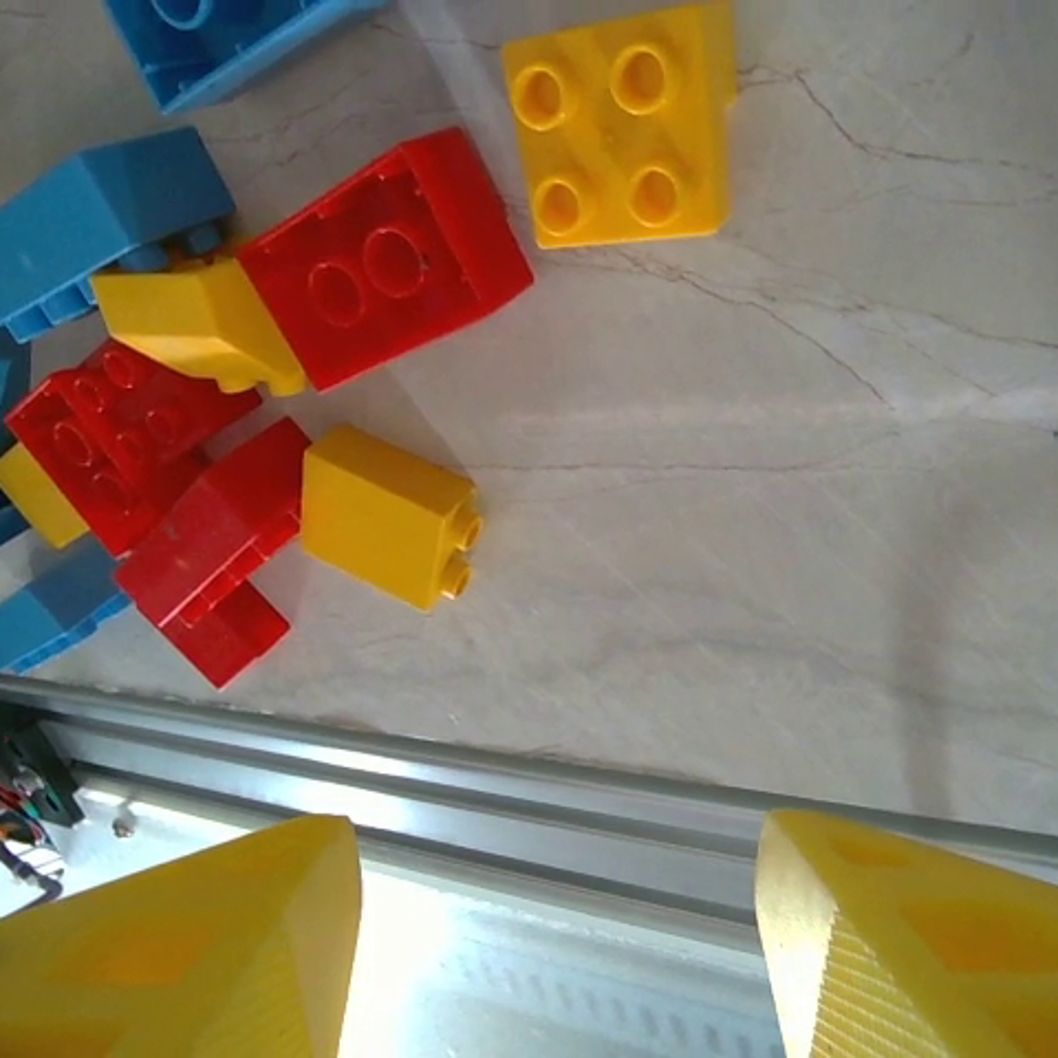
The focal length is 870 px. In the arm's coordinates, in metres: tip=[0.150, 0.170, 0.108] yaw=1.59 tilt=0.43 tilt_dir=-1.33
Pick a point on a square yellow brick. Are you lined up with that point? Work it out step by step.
Square yellow brick: at (386, 516)
Spot straight below the gripper: (760, 461)
Error right in the picture ≈ -0.080 m
Error up in the picture ≈ -0.023 m
Picture right, in the arm's axes = (cos(yaw), sin(yaw)) = (cos(1.59), sin(1.59)) = (-0.019, 1.000)
Picture up, in the arm's axes = (-sin(yaw), cos(yaw)) = (-1.000, -0.019)
Move = error right × picture right + error up × picture up = -0.080 × (-0.019, 1.000) + (-0.023) × (-1.000, -0.019) = (0.025, -0.080) m
New position = tip + move = (0.150, 0.170) + (0.025, -0.080) = (0.175, 0.090) m
Distance to move = √(0.025² + (-0.080)²) = 0.084 m
Lined up (within 0.02 m)? 0.084 ≥ 0.02, so no
